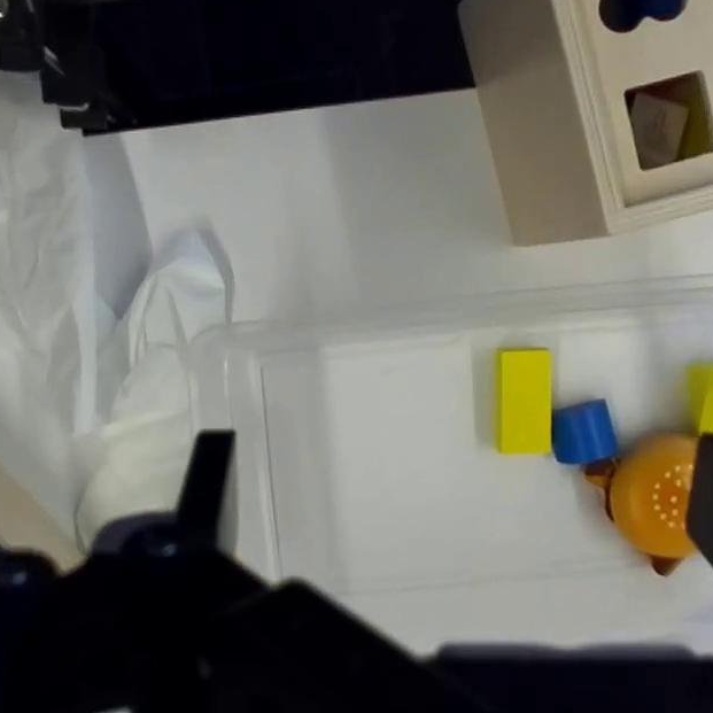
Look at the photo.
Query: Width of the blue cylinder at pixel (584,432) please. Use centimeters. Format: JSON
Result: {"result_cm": 3.4}
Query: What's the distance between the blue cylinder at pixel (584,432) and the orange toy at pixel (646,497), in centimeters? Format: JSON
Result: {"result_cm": 4.8}
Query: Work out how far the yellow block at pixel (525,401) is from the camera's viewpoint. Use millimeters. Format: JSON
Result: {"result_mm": 481}
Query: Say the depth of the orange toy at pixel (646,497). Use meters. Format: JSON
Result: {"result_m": 0.467}
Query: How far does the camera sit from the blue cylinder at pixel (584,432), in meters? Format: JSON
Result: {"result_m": 0.474}
